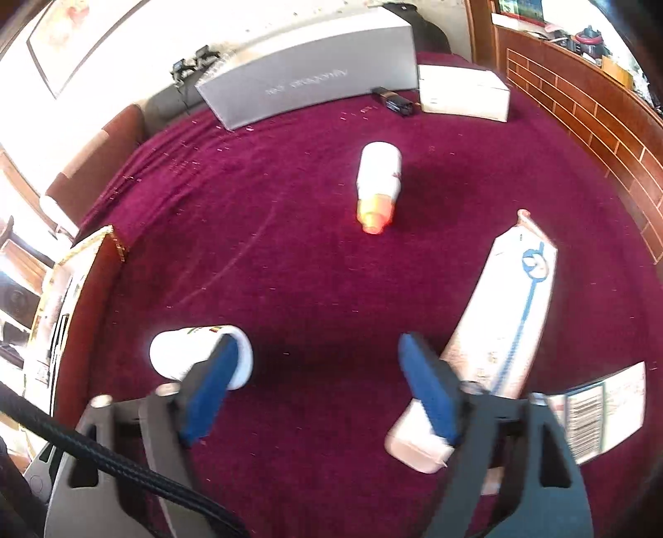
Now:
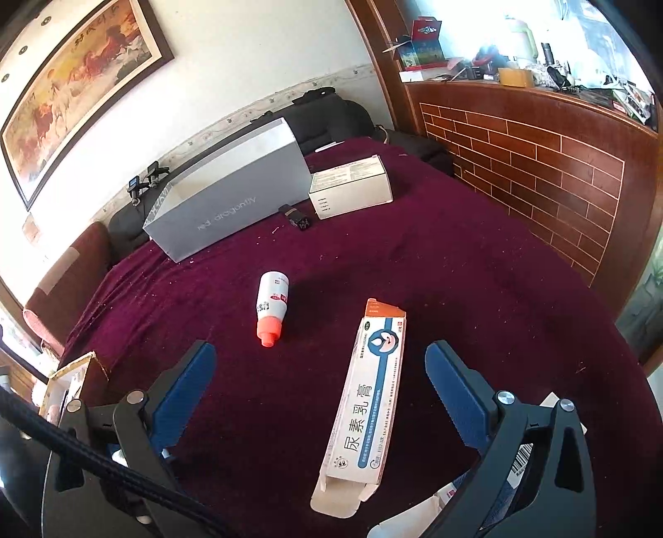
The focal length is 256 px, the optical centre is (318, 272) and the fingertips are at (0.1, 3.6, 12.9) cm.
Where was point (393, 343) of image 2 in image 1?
[544, 271]
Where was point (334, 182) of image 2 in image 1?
[447, 78]
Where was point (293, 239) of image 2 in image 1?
[392, 122]
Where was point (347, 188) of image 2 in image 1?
[463, 88]
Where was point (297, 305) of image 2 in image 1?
[405, 193]
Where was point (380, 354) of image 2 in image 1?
[531, 278]
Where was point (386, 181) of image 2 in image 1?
[506, 99]
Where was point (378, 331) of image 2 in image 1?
[530, 251]
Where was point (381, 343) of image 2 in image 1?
[532, 265]
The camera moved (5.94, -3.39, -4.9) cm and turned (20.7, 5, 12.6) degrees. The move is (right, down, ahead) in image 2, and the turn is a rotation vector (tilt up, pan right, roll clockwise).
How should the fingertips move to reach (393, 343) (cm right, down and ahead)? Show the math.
Match in image 1: (544, 271)
Lens distortion: too large to triangulate
Depth ≈ 15.1 cm
Right of the camera ≈ 4.7 cm
Down from the camera ≈ 4.4 cm
From the fingertips = (right, down, depth) - fingertips = (4.7, 4.4, 15.1) - (0.1, 3.6, 12.9) = (4.6, 0.8, 2.2) cm
Between the fingers? no
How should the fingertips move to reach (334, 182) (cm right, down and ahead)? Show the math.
Match in image 1: (447, 78)
Lens distortion: too large to triangulate
Depth ≈ 30.8 cm
Right of the camera ≈ 2.0 cm
Down from the camera ≈ -11.4 cm
From the fingertips = (right, down, depth) - fingertips = (2.0, -11.4, 30.8) - (0.1, 3.6, 12.9) = (1.9, -15.0, 17.9) cm
Between the fingers? no
